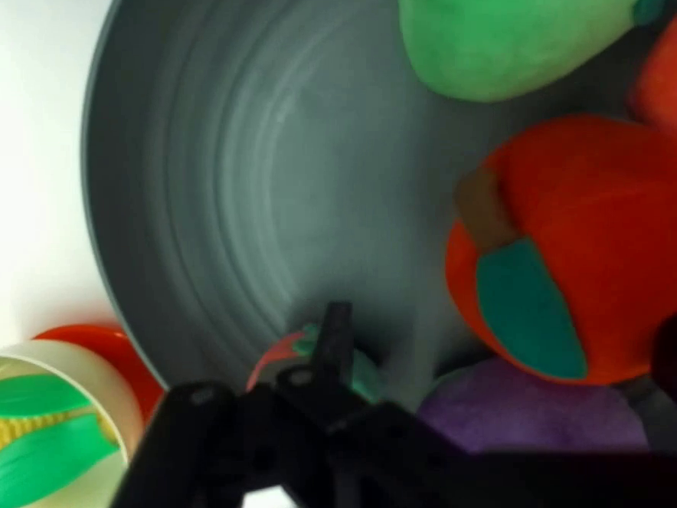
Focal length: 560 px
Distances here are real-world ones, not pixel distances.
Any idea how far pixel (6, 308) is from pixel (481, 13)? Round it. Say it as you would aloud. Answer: twenty-three centimetres
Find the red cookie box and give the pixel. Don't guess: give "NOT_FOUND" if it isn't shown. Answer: NOT_FOUND
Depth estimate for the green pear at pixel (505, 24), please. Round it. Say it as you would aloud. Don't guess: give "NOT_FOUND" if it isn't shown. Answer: thirteen centimetres
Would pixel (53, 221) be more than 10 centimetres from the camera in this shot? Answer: yes
